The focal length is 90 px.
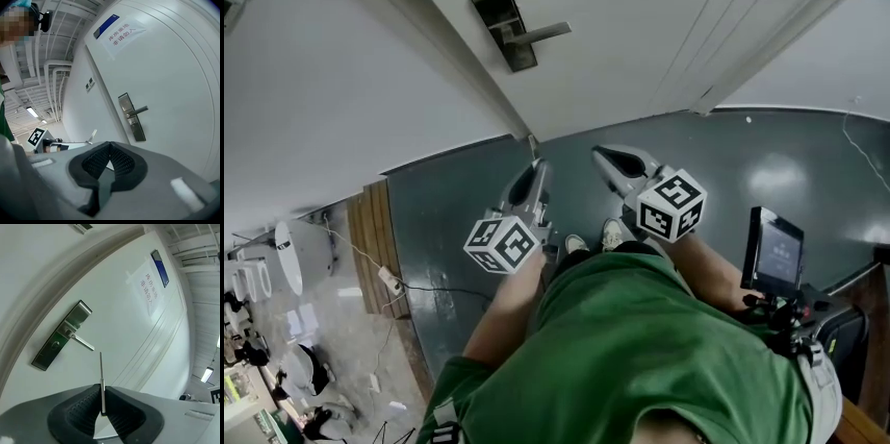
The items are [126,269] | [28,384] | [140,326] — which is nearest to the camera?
[28,384]

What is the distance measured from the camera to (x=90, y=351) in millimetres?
417

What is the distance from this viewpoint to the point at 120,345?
511mm

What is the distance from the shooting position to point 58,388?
0.363 meters

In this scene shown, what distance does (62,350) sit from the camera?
33.9cm

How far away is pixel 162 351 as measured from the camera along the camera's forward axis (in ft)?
2.734

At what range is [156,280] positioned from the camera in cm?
55.8

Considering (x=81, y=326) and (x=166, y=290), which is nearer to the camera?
(x=81, y=326)

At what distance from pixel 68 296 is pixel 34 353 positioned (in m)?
0.254

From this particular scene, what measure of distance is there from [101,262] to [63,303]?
0.240 m

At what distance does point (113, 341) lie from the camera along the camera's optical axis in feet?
1.560

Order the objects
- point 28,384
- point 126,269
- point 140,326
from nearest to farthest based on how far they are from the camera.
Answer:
1. point 28,384
2. point 126,269
3. point 140,326

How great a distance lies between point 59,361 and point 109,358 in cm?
26.1

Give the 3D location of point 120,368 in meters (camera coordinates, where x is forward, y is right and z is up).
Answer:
(0.560, 0.066, -0.222)

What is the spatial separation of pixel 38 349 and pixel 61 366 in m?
0.122

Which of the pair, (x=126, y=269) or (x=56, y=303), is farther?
(x=126, y=269)

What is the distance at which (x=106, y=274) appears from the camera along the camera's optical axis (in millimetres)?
368

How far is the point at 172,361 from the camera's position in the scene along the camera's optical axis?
3.568ft

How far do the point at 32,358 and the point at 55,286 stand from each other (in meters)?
0.303

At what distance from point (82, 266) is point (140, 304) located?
0.365m

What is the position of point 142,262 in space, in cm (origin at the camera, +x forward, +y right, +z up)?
(45.7, 19.1, 41.6)

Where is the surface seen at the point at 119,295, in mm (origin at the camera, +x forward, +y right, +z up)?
(428, 47, 186)
